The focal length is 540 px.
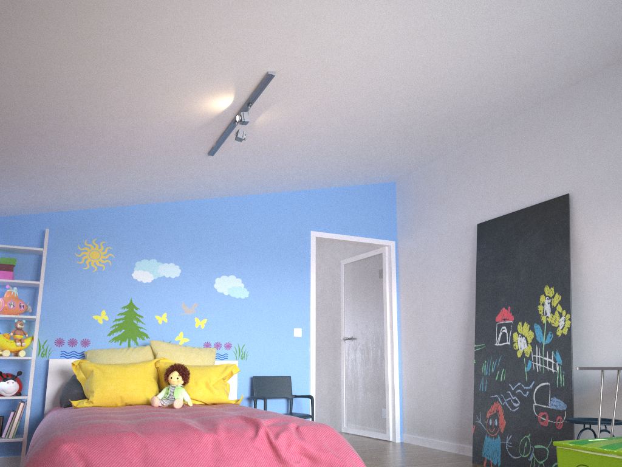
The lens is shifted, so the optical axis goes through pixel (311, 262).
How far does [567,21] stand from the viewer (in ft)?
9.59

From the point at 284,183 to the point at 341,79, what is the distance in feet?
7.10

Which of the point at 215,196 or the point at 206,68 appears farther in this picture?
the point at 215,196

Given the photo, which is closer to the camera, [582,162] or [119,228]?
[582,162]

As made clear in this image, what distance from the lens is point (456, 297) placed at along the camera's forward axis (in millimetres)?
5021

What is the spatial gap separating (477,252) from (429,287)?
793 mm

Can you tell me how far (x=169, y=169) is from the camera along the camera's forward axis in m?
4.02

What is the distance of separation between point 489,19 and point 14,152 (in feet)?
8.95

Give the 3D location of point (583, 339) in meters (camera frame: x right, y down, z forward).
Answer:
(1.91, 0.54, 3.78)

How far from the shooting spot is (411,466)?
416cm

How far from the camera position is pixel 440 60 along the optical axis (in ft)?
10.1

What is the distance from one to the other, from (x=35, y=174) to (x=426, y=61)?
2584 mm

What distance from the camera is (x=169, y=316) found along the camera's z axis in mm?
4771

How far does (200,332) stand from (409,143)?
98.5 inches

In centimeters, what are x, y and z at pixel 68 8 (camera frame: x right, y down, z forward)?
(-89, -93, 196)

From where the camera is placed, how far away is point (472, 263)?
4.86 metres

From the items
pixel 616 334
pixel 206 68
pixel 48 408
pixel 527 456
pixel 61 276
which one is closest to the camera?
pixel 206 68

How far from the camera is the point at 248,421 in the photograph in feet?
9.63

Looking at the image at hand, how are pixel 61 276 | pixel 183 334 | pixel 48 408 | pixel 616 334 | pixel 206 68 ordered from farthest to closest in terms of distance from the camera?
pixel 183 334 → pixel 61 276 → pixel 48 408 → pixel 616 334 → pixel 206 68

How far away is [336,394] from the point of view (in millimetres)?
6937

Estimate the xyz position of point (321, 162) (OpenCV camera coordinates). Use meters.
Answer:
(0.09, -0.87, 4.69)

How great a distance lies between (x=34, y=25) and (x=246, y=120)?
124cm

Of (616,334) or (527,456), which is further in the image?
(527,456)
